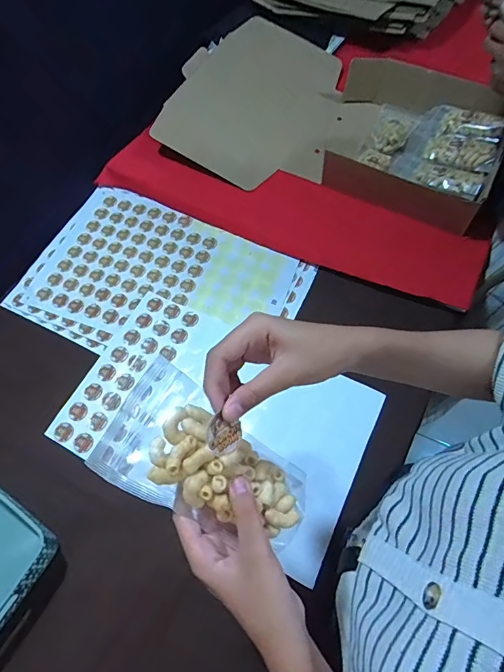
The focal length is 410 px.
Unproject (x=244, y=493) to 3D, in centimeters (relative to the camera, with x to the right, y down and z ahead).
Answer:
(-0.5, 11.6, 30.3)

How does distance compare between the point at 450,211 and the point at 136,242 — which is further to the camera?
the point at 136,242

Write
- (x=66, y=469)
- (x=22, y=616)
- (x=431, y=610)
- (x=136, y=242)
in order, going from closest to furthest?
(x=431, y=610), (x=22, y=616), (x=66, y=469), (x=136, y=242)

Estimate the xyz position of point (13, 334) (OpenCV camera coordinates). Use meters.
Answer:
(-0.475, -0.003, 0.819)

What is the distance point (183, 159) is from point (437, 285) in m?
0.698

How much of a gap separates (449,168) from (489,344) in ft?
1.883

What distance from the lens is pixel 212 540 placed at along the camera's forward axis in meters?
0.312

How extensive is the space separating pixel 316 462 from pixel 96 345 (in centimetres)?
43.9

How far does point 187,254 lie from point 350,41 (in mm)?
817

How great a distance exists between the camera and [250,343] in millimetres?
298

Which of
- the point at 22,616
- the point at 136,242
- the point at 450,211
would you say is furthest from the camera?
the point at 136,242

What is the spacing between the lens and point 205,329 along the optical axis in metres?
0.746

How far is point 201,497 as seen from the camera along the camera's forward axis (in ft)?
1.017

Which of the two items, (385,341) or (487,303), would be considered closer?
(385,341)

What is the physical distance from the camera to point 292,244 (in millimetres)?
1085

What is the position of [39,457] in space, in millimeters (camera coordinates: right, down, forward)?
(-359, 206, 694)

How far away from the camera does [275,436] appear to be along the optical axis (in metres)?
0.664

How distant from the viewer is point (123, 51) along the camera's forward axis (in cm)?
84.5

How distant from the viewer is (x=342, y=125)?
3.411 ft

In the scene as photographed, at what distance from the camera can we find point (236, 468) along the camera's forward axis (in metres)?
0.323

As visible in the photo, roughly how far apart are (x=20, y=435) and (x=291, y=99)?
996 mm

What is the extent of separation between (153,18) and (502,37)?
63.0 centimetres

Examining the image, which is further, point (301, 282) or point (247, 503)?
point (301, 282)
